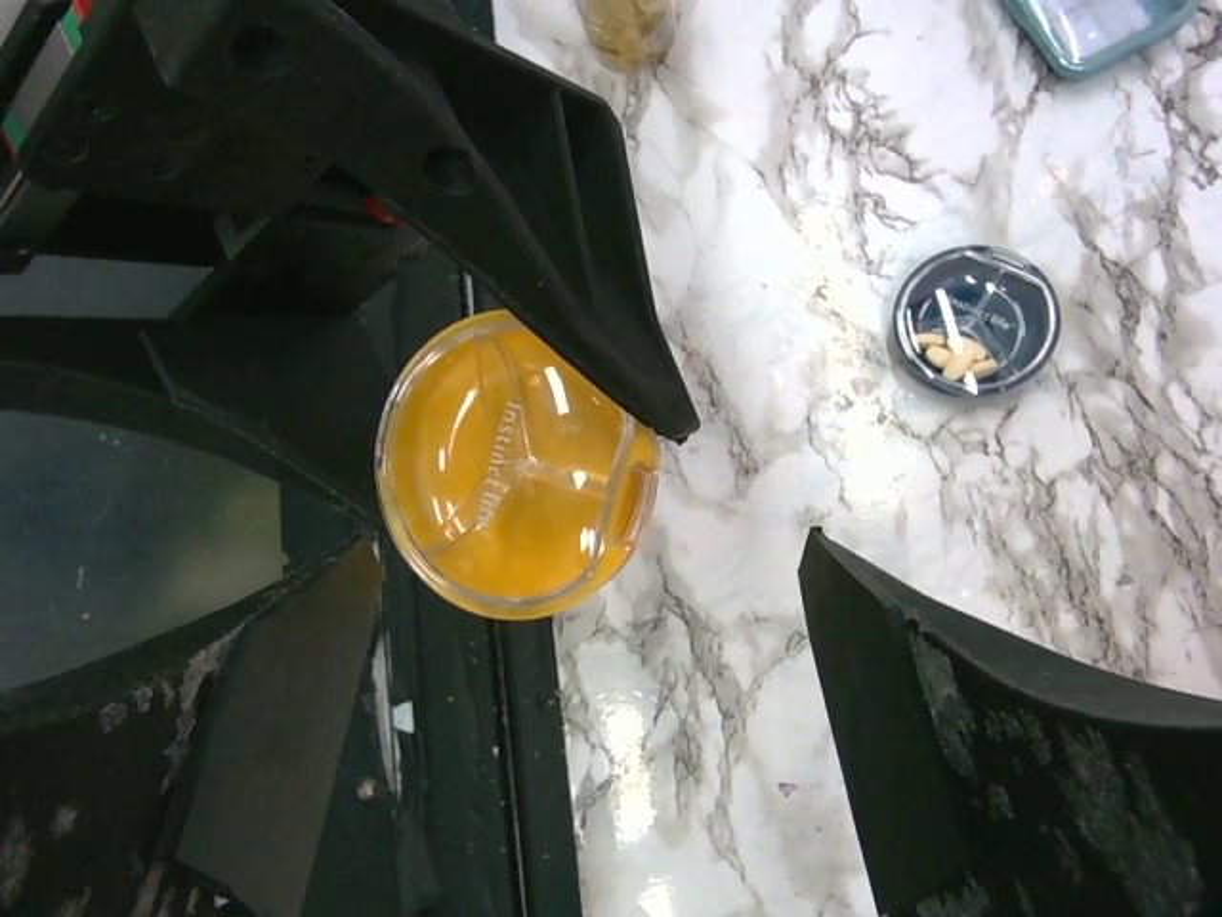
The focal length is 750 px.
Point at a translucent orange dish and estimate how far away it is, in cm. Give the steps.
Location: (516, 476)
Opposite edges: (393, 387), (616, 571)
Apparent size = √((616 - 393)² + (571 - 387)²) = 289 px
Physical size ≈ 7.4 cm
Distance from the camera = focal length × physical size / apparent size = 750 × 7.4 / 289 = 19.2 cm
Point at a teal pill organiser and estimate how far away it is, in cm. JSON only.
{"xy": [1083, 37], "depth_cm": 37.7}
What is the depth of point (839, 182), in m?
0.40
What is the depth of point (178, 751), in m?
0.08
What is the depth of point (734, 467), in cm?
39.0
